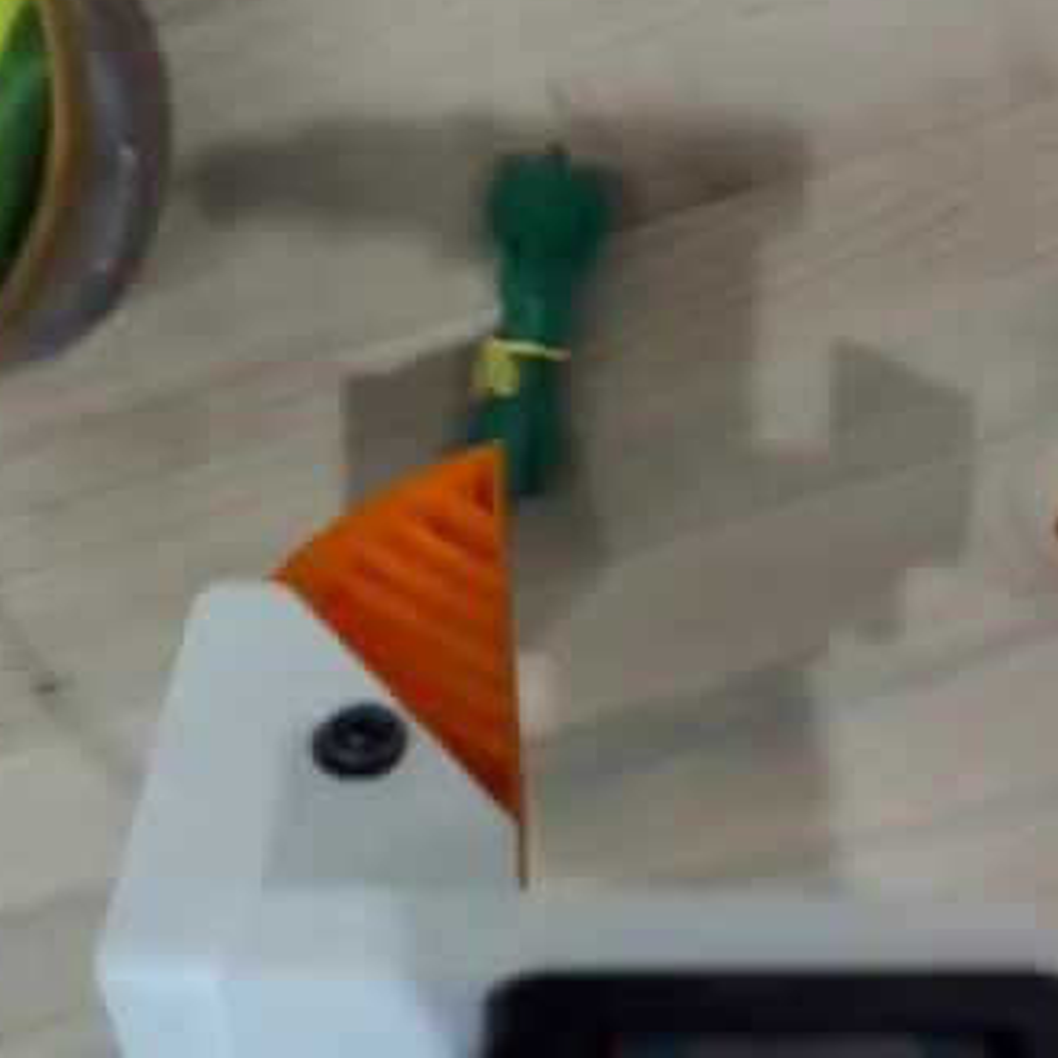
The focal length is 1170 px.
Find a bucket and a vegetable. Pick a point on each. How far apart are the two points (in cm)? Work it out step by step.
Bucket: pixel (85, 137), depth ≈ 26.0 cm
Vegetable: pixel (537, 298), depth ≈ 32.5 cm
Offset across the image ≈ 10.5 cm
Depth offset = 32.5 - 26.0 = 6.5 cm
Total distance = sqrt(offset across the image^2 + depth offset^2) = sqrt(10.5^2 + 6.5^2) = 12.3 cm
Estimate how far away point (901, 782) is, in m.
0.357
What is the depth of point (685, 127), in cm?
34.3
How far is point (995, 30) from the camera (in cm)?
34.3
